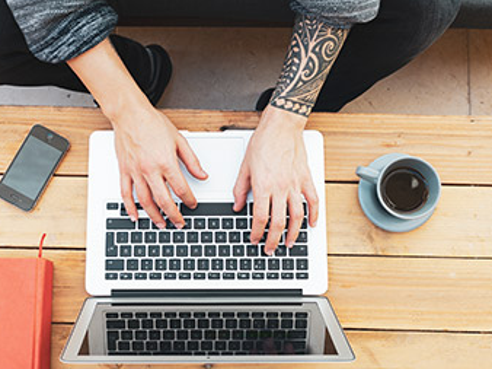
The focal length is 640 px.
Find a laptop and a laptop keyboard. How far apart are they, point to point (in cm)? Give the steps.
Laptop: at (201, 273), depth ≈ 86.1 cm
Laptop keyboard: at (198, 247), depth ≈ 86.6 cm
Gap across the image ≈ 3.5 cm
Depth gap = 86.6 - 86.1 = 0.5 cm
Straight-line distance = sqrt(gap across the image^2 + depth gap^2) = sqrt(3.5^2 + 0.5^2) = 3.5 cm
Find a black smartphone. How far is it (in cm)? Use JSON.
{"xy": [32, 168], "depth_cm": 89.9}
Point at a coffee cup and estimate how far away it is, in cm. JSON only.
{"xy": [405, 185], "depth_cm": 86.7}
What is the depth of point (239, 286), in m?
0.856
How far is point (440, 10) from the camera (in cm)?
94.1
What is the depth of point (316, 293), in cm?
86.6
